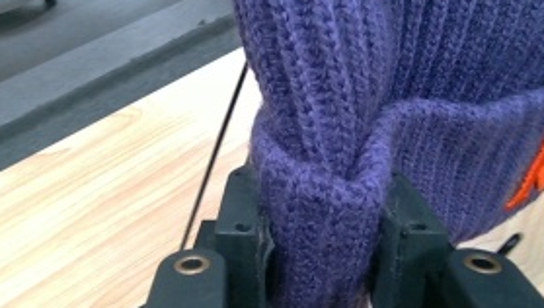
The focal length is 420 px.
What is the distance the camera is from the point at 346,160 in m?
0.08

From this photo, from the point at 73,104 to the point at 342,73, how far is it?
1.41m

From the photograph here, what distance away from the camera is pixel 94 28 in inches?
61.44

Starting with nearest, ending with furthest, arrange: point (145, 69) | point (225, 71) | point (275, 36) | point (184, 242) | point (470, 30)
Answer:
point (275, 36) → point (470, 30) → point (184, 242) → point (225, 71) → point (145, 69)

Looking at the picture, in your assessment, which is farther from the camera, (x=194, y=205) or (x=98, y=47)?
(x=98, y=47)

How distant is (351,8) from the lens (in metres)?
0.07

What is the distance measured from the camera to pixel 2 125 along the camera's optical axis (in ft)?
4.14

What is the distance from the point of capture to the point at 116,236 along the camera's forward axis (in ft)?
1.16

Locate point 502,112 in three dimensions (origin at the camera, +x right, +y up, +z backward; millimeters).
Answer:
(51, 9, -94)

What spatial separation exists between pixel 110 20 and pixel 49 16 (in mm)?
243

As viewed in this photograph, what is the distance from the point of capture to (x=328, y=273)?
0.08 m

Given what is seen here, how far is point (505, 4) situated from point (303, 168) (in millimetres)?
61

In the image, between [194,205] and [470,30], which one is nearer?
[470,30]

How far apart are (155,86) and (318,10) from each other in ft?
4.45

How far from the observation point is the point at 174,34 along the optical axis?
1.53 metres

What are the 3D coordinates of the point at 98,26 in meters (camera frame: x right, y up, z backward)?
(-0.639, 0.469, -1.572)

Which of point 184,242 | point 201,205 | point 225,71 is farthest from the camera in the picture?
point 225,71

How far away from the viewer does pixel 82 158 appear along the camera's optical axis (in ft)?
1.35

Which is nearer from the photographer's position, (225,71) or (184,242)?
(184,242)

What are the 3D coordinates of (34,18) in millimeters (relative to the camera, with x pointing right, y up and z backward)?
(-900, 511, -1610)

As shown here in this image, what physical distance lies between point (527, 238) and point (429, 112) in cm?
31.8

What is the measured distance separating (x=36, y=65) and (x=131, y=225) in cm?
131.8

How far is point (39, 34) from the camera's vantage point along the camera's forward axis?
1.54 meters
